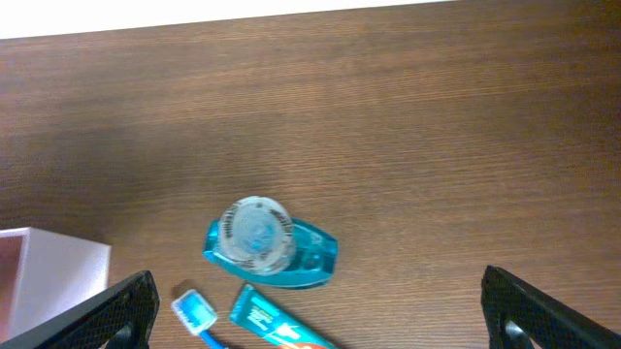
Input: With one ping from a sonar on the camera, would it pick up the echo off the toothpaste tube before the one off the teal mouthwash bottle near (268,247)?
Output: No
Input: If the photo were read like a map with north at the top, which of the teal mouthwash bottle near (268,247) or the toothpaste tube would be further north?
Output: The teal mouthwash bottle
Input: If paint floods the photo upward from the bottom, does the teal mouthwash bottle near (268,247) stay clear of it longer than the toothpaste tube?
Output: Yes
